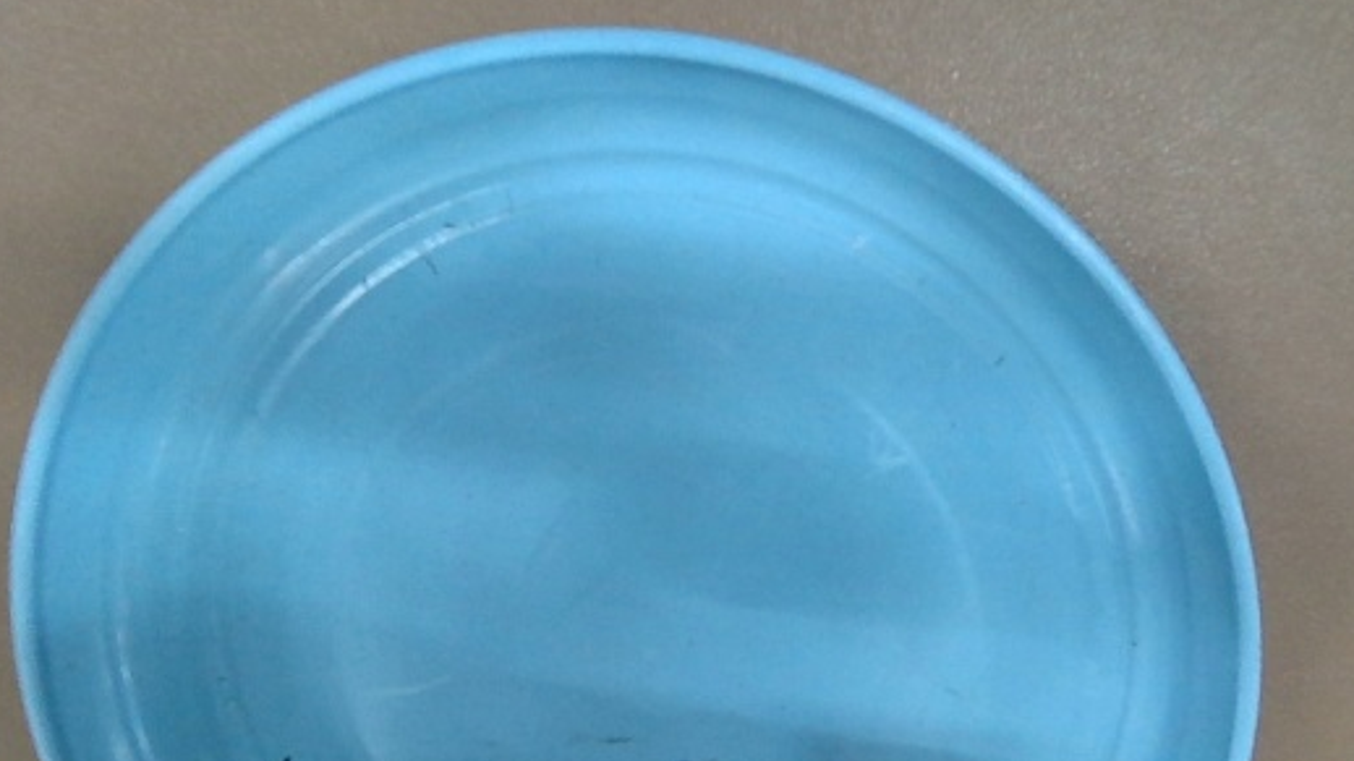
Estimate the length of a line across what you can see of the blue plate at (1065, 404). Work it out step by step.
Physical size ≈ 18.5 cm
Edges: (16, 536), (1233, 486)
Apparent size = sqrt((1233 - 16)^2 + (536 - 486)^2) = 1218 px
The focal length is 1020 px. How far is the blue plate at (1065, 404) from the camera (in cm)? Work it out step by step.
Depth = focal length * physical size / apparent size = 1020 * 18.5 / 1218 = 15.5 cm
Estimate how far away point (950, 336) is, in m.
0.158
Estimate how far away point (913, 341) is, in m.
0.160
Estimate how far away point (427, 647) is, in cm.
17.7
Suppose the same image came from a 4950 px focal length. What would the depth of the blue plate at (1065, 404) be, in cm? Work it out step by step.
Depth = focal length * physical size / apparent size = 4950 * 18.5 / 1218 = 75.2 cm
